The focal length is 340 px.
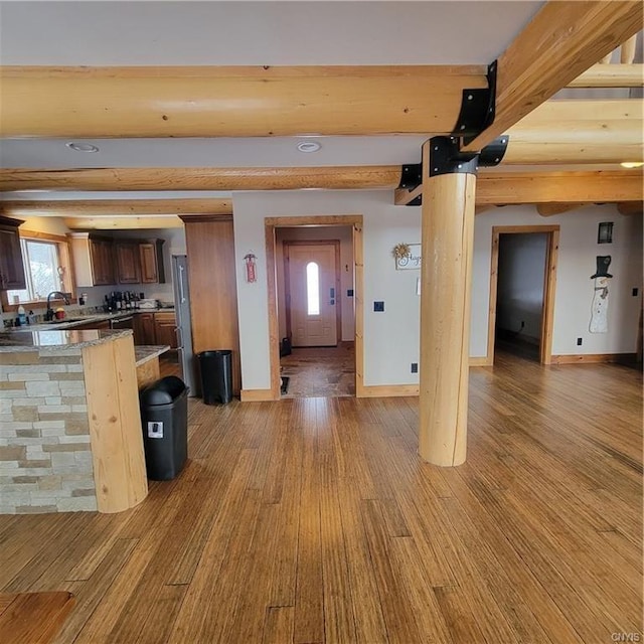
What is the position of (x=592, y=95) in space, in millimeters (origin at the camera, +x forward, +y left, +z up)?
(2725, -2187, 1837)

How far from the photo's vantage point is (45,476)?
2172mm

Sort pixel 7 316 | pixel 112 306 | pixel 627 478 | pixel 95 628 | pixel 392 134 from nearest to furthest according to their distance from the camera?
pixel 95 628, pixel 392 134, pixel 627 478, pixel 7 316, pixel 112 306

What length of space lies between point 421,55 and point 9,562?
134 inches

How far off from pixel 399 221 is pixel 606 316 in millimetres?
3905

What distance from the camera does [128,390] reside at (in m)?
2.20

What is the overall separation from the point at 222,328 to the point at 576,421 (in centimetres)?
400

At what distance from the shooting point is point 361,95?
5.85 ft

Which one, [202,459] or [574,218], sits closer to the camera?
[202,459]

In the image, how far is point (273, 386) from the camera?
163 inches

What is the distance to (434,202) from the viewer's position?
2.42m

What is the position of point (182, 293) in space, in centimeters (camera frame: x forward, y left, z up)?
(427, 177, 36)

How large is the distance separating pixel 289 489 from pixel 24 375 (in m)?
1.85

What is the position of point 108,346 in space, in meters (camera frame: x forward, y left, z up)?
(2.09, 1.33, -0.15)

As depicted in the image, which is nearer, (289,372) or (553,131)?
(553,131)

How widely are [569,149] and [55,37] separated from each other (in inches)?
127

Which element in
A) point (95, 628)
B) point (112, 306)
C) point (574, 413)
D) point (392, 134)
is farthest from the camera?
point (112, 306)

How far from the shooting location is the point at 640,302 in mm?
5285

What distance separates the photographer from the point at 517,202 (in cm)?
390

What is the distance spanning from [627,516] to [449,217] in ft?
7.17

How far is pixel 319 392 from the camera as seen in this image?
4.38 meters

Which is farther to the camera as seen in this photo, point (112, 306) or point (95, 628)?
point (112, 306)

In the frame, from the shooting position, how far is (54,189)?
3154 millimetres
